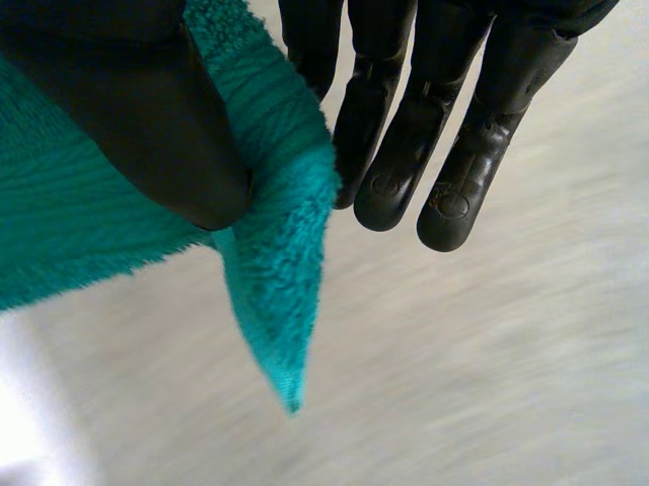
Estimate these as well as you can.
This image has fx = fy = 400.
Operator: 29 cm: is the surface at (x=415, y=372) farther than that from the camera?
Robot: yes
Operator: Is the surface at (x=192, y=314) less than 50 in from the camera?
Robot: yes
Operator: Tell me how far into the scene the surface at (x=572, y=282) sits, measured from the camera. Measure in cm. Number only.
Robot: 60.1
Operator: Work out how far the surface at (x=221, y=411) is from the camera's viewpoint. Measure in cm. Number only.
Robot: 57.7
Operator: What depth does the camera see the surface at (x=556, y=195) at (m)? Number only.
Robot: 0.581
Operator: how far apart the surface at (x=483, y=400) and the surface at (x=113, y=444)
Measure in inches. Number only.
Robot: 21.8
